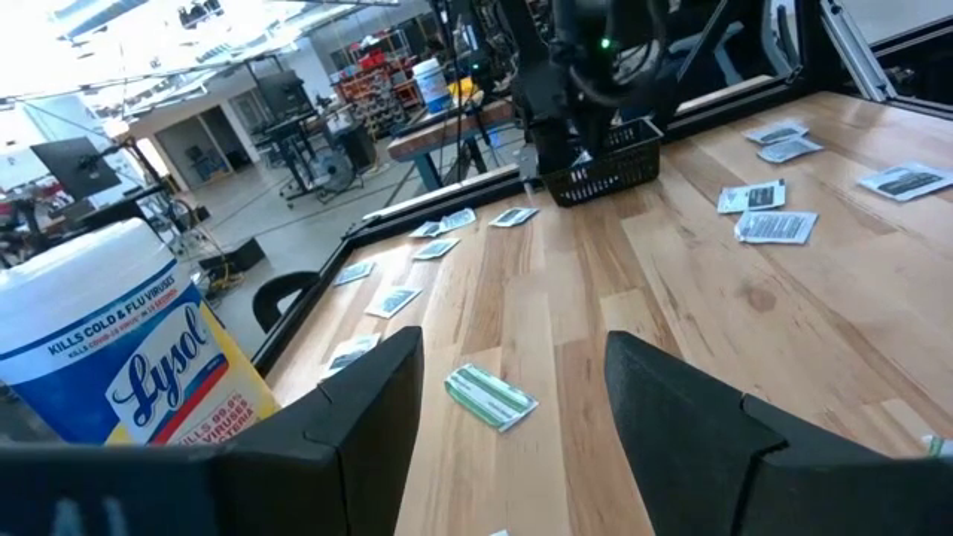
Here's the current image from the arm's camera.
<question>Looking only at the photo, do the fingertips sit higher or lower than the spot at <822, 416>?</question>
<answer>higher</answer>
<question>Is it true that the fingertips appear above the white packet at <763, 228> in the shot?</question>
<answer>no</answer>
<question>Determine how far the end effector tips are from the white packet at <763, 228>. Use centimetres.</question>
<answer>41.8 cm</answer>
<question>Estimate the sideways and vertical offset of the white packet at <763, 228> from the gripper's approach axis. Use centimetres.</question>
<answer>24.8 cm right, 5.7 cm down</answer>
